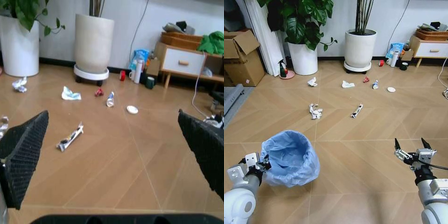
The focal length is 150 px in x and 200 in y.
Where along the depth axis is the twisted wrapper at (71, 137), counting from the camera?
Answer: around 839mm
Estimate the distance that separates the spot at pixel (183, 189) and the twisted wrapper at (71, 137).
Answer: around 614mm
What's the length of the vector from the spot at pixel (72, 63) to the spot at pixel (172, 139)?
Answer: around 1435mm
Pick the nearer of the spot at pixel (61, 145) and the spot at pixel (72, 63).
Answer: the spot at pixel (61, 145)
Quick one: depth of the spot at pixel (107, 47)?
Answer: around 1504mm
